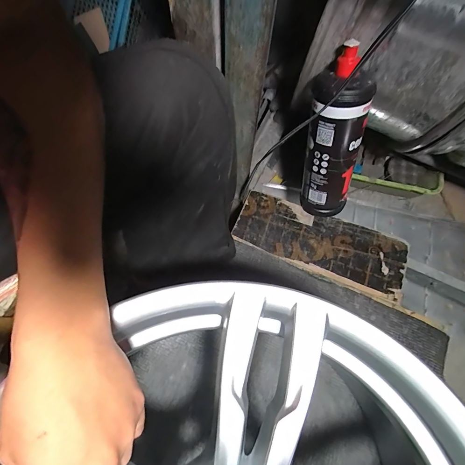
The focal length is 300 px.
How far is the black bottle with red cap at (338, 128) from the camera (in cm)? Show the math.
Edge pixels: (357, 40), (310, 214)
True span ≈ 27.9 cm
Span in pixels = √((357 - 310)² + (214 - 40)²) = 180 px
Distance = focal length · true span / span in pixels = 300 · 27.9 / 180 = 46.5 cm
